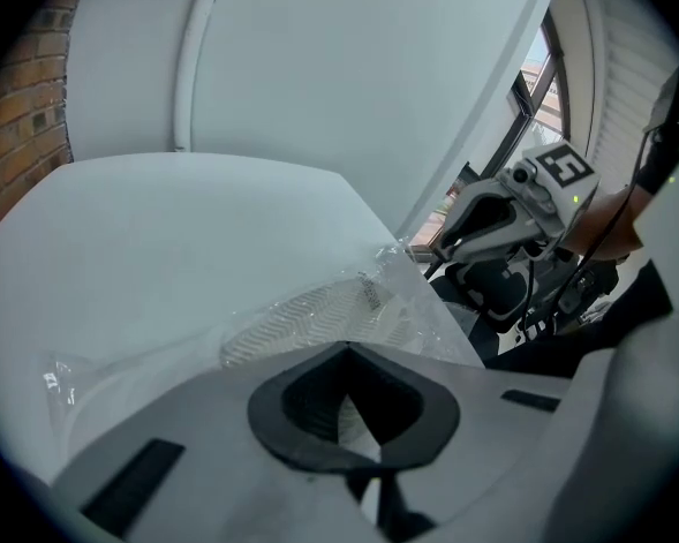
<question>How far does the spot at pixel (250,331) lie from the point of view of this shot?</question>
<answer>4.7 inches</answer>
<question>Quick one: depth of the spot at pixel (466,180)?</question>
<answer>41.6 inches</answer>
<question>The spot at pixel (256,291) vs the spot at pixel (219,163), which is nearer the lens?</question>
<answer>the spot at pixel (256,291)</answer>
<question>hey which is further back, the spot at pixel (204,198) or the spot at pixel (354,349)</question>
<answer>the spot at pixel (204,198)</answer>
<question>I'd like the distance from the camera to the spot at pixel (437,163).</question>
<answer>22.8 inches</answer>
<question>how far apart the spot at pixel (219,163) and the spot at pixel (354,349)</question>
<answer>15.6 inches</answer>
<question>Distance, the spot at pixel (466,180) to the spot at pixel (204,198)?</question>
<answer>61.8 inches</answer>
